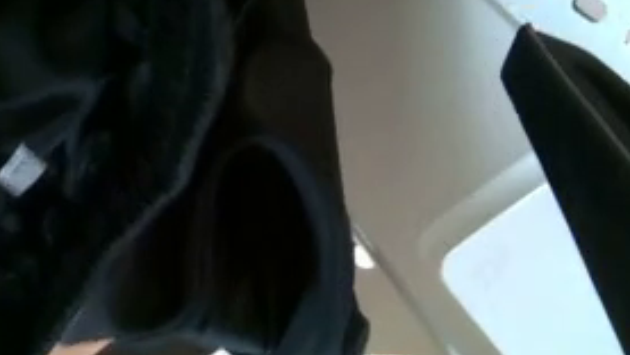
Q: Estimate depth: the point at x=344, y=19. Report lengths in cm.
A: It's 53.7 cm away.
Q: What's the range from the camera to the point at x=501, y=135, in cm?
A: Roughly 48.1 cm.
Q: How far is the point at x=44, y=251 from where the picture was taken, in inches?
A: 8.7 in, roughly.
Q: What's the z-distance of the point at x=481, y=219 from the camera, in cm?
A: Its depth is about 46.6 cm.
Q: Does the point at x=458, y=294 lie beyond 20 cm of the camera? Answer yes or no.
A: yes
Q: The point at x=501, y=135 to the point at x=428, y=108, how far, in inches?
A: I get 1.9 in.
